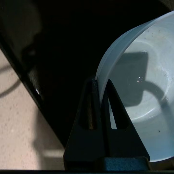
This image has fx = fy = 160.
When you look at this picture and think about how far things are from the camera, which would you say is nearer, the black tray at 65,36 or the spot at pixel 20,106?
The black tray at 65,36
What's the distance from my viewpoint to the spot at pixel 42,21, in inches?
7 in
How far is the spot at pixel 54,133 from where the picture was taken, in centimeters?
25 cm
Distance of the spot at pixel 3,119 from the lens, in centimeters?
24 cm
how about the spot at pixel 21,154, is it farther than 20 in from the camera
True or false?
False
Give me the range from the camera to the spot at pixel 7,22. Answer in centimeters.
19 cm
